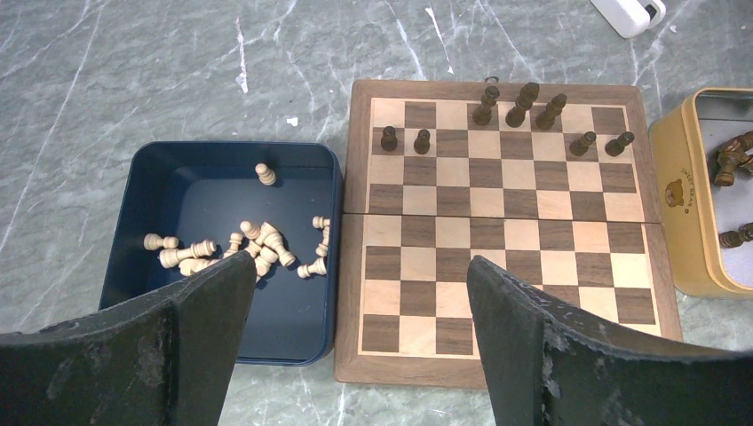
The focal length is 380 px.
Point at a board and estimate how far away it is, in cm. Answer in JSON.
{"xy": [505, 200], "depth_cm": 35.1}
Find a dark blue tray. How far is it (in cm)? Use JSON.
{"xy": [197, 191], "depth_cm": 38.7}
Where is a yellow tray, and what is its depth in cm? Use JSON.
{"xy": [704, 272], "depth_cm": 31.4}
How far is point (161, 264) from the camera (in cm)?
36.6
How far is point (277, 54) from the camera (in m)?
0.43
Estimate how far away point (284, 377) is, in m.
0.34
